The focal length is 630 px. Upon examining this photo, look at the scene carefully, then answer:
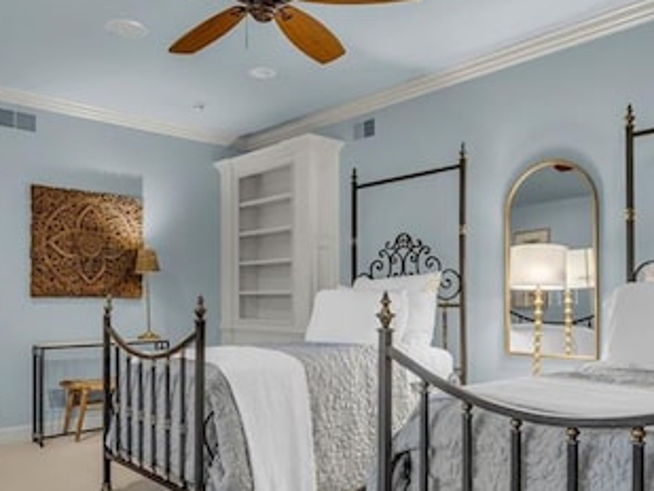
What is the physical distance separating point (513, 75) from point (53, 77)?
3137 millimetres

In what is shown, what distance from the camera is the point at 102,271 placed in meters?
5.30

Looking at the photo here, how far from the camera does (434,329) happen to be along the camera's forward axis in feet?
14.0

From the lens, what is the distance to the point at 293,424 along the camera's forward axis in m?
2.97

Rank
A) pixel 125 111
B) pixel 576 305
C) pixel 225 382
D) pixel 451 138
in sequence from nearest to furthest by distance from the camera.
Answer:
pixel 225 382
pixel 576 305
pixel 451 138
pixel 125 111

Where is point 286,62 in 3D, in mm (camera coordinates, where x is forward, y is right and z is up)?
(4339, -265, 1208)

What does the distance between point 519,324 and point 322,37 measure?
2.11m

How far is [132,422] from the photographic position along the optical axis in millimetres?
3366

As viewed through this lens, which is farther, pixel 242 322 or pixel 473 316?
pixel 242 322

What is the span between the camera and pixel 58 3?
137 inches

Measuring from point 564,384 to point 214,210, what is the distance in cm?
454

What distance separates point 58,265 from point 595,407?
445 cm

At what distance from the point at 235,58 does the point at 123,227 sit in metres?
1.96

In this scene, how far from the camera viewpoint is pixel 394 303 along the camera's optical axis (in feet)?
12.9

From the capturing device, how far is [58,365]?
5000 mm

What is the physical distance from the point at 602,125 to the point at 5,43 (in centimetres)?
358

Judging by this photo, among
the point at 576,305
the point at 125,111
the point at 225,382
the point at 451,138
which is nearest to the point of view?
the point at 225,382

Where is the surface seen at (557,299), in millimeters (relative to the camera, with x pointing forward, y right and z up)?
(3703, 1382, -332)

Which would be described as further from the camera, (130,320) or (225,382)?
(130,320)

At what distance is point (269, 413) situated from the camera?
2898 millimetres

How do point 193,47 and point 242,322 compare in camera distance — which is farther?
point 242,322

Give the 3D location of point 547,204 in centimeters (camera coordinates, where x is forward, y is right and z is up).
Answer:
(380, 133, 24)

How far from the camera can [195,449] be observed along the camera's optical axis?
8.96ft
